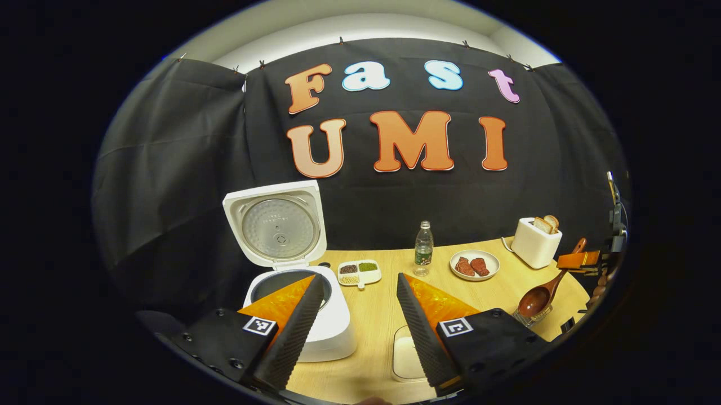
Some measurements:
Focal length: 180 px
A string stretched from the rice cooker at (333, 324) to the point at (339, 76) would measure 105.9cm.
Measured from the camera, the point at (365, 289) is 55.2cm away.
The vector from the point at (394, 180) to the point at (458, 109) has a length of 47.9cm.
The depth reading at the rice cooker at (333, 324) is 24.2cm.
